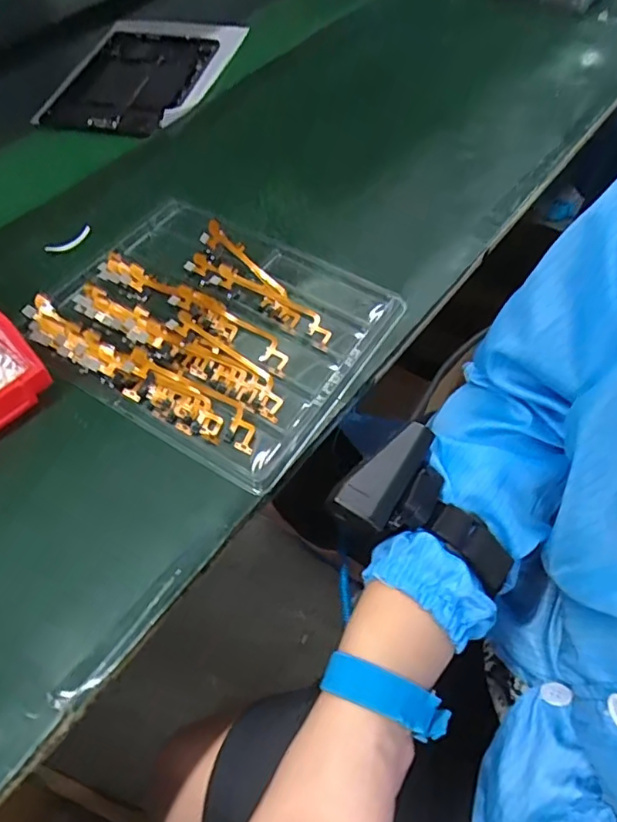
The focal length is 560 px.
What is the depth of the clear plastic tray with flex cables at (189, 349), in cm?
48.5
